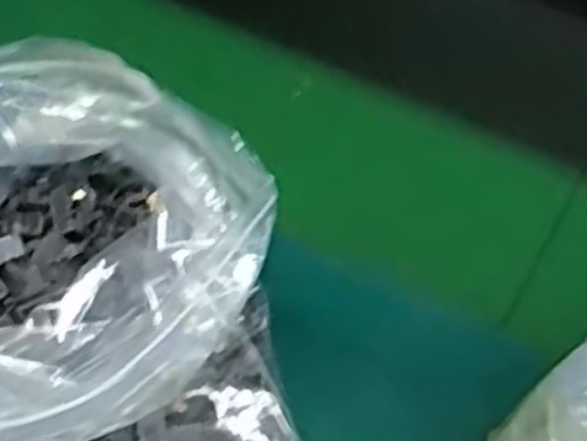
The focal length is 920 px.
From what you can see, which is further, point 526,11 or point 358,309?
point 526,11

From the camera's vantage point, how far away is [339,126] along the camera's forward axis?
0.513 metres

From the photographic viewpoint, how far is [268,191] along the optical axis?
318 millimetres

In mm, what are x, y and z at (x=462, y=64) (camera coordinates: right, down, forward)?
(118, -111, 668)

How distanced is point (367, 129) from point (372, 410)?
0.182 m

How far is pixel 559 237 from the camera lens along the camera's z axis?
47.6 cm

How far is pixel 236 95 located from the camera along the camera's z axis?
20.63 inches

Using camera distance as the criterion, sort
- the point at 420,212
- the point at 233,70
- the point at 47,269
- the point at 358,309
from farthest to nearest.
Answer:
the point at 233,70 > the point at 420,212 > the point at 358,309 > the point at 47,269

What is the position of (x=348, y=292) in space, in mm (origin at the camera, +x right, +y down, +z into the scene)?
(24, 32, 422)

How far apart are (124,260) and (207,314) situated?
1.79 inches

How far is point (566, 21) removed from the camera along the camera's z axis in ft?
2.077

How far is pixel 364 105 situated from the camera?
0.525 metres

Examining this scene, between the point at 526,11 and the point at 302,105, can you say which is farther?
the point at 526,11

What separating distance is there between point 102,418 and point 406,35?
0.445 m

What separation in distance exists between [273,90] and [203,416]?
0.236m

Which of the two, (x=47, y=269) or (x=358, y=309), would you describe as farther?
(x=358, y=309)

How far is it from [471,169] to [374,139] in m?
0.053

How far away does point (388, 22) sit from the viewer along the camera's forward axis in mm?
678

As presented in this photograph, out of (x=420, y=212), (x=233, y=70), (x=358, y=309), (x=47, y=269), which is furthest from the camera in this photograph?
(x=233, y=70)

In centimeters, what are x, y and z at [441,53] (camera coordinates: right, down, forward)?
(10.4, -11.9, 67.1)

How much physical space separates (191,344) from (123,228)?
70 mm

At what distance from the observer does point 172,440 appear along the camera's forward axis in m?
0.345

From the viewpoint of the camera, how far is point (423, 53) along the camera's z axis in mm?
677
